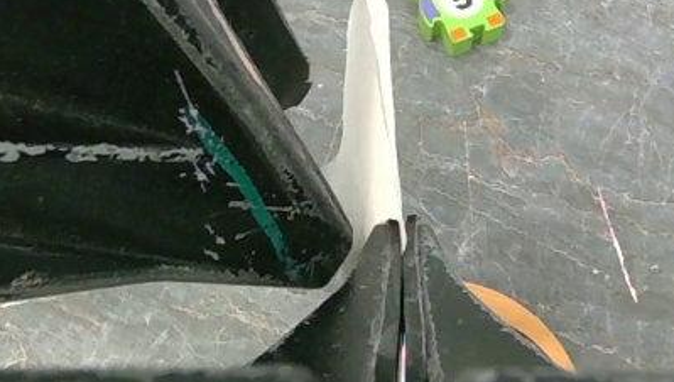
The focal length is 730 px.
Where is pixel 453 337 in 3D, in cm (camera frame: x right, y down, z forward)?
(1.4, 1.7, 8.7)

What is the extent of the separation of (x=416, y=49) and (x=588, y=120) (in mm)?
115

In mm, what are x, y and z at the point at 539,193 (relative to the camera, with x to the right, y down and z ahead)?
(120, 1, 421)

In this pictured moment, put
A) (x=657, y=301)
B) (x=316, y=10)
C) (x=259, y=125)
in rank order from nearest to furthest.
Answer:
(x=259, y=125) < (x=657, y=301) < (x=316, y=10)

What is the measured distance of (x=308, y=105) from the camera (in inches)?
17.53

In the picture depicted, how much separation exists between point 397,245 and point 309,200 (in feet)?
0.077

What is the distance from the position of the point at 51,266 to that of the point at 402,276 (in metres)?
0.049

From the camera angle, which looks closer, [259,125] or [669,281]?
[259,125]

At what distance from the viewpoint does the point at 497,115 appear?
1.432ft

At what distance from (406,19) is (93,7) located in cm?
39.4

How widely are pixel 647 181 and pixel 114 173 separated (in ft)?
1.267

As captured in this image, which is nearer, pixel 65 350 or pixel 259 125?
pixel 259 125

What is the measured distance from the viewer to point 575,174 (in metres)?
0.423

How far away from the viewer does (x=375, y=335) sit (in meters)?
0.089

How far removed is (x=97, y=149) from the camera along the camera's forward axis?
0.095 m

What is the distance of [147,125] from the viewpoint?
95 mm

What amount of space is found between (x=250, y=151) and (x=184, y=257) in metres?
0.022

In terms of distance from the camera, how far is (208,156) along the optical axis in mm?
100

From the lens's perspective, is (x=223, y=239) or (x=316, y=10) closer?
(x=223, y=239)

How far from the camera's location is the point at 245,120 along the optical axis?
0.318 feet

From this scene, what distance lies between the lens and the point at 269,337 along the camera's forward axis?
0.407m

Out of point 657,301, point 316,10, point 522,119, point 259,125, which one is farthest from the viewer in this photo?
point 316,10

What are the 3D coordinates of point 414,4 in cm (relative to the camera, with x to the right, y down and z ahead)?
(5.0, -12.0, 46.1)
